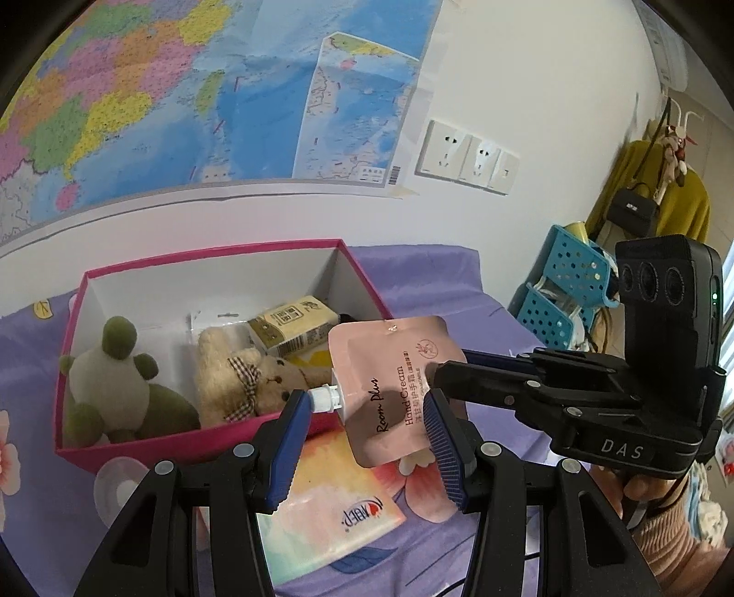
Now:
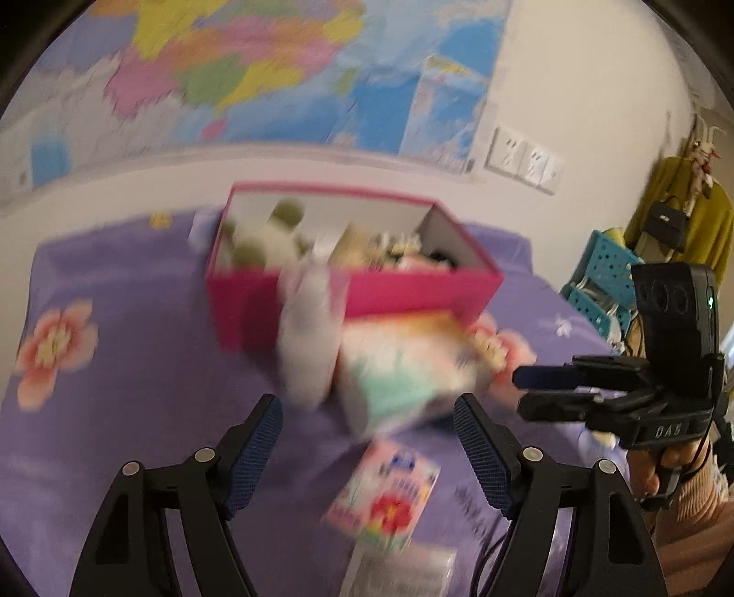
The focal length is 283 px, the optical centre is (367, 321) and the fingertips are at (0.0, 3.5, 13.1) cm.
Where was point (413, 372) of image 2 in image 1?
[287, 545]
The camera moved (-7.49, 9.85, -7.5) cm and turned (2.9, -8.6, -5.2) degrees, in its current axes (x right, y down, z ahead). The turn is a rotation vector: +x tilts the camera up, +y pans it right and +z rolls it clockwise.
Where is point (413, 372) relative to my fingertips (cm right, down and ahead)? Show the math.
Same point in image 1: (287, 545)
Lens distortion: too large to triangulate
Depth ≈ 19.8 cm
Right of the camera = (x - centre x) · depth / focal length = (413 - 367) · 19.8 / 283 = 3.2 cm
Down from the camera = (y - centre y) · depth / focal length = (372 - 321) · 19.8 / 283 = 3.6 cm
Offset = (right, down, depth) - fingertips = (3.2, 3.6, 19.8) - (0.0, 3.5, 13.1) = (3.2, 0.1, 6.7) cm
Between the fingers? no
